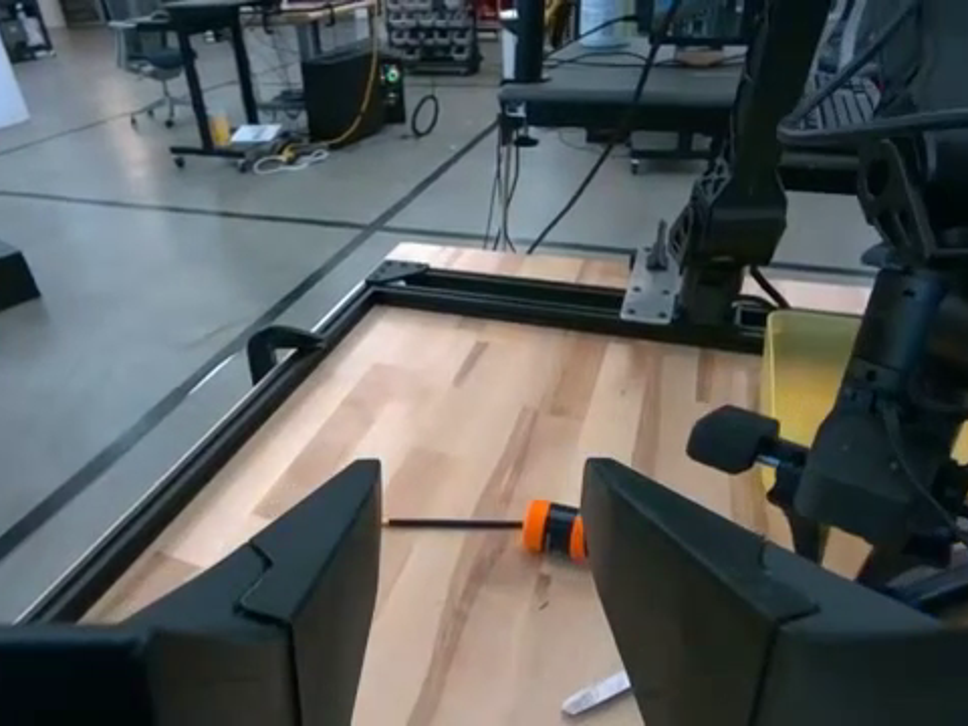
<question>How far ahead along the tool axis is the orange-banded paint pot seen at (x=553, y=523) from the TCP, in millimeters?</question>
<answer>279</answer>
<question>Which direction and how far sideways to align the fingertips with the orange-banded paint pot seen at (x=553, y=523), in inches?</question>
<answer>right by 2.9</answer>
